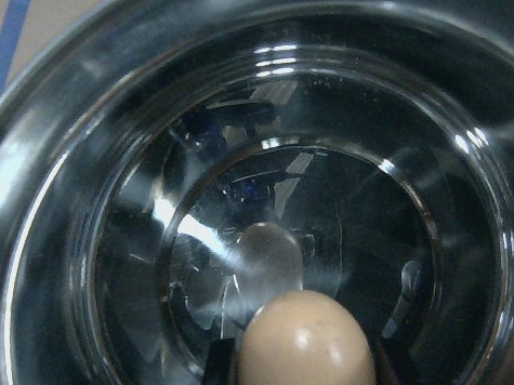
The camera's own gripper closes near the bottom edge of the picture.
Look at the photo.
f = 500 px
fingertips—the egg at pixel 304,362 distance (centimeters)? 2.0
